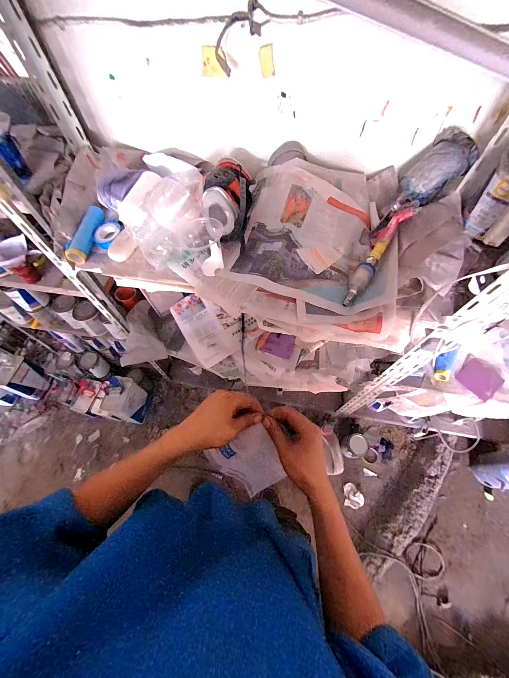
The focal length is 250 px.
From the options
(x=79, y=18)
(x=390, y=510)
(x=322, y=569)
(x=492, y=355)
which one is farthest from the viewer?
(x=390, y=510)

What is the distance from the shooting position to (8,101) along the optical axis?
714 millimetres

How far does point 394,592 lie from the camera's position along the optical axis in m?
1.116

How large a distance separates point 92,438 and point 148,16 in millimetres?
1736

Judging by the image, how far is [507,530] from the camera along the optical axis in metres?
1.214

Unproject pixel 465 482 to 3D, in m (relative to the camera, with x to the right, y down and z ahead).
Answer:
(1.096, 0.748, 1.315)

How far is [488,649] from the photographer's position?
0.979 metres

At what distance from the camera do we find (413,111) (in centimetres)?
57.0

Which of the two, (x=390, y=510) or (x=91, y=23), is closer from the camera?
(x=91, y=23)

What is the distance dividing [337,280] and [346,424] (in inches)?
44.40

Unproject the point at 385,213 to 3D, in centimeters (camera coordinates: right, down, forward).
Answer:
(33.2, -31.8, 64.2)

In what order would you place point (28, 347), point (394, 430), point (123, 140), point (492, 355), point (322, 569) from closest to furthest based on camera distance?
point (322, 569) → point (123, 140) → point (492, 355) → point (394, 430) → point (28, 347)

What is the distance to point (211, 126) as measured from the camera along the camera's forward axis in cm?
67.0

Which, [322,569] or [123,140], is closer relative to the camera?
[322,569]

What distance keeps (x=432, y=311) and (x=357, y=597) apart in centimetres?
48.8

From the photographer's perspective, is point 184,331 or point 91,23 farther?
point 184,331

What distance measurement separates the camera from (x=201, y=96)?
0.610m

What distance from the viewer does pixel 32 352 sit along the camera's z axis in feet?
6.023

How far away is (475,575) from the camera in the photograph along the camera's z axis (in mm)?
1119

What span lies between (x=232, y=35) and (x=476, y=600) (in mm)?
2047

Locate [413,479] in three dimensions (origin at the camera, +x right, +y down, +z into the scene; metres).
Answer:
(0.810, 0.716, 1.291)

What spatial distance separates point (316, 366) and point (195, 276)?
54.4 cm

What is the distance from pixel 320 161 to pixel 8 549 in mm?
902
